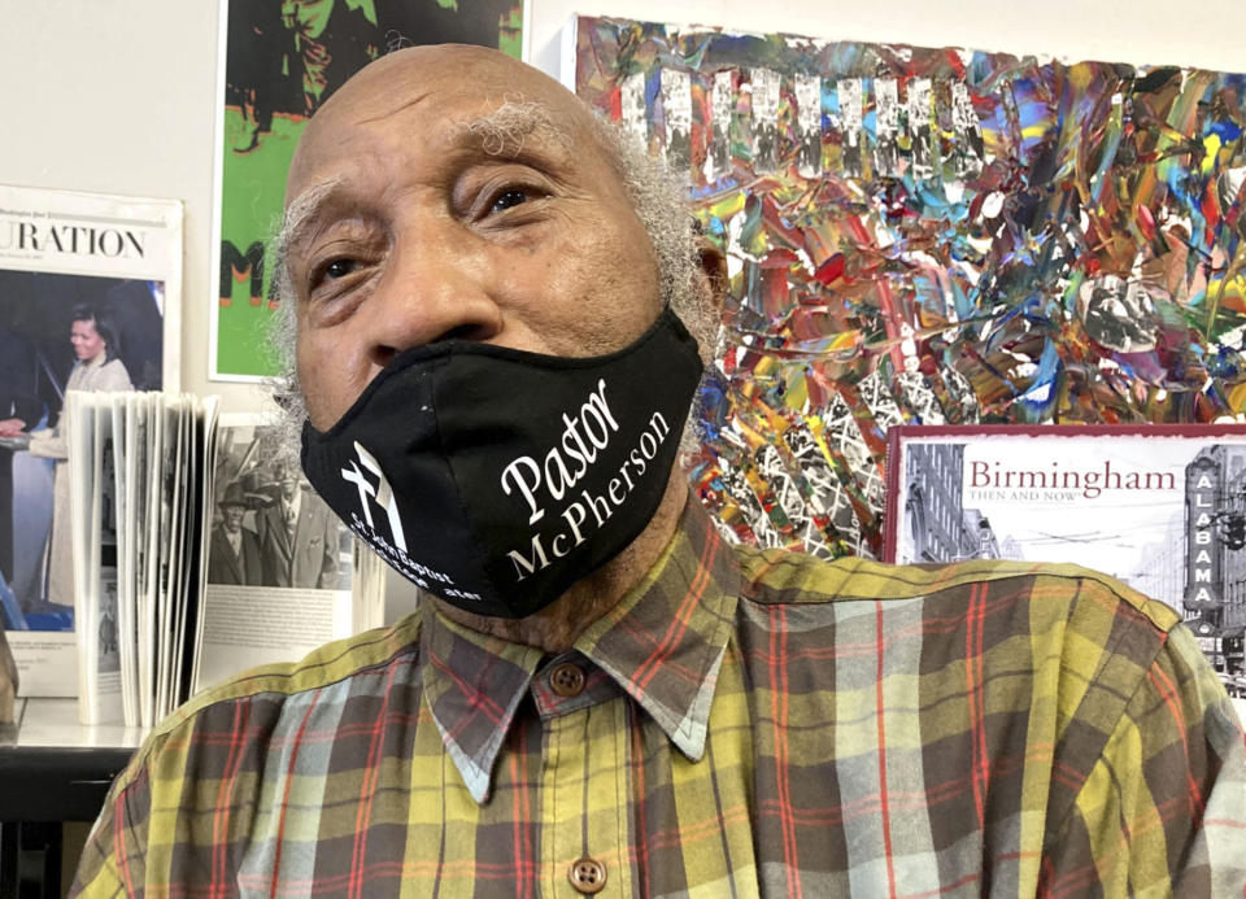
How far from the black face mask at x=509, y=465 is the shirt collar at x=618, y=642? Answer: approximately 11.6cm
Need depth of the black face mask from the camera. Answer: approximately 67.0cm
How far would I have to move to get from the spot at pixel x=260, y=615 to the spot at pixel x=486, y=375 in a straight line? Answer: approximately 30.8cm
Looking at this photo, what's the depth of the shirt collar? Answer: approximately 74.5cm
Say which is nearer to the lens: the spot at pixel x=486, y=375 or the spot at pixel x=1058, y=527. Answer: the spot at pixel x=486, y=375
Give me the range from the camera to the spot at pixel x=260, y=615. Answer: approximately 92.2cm
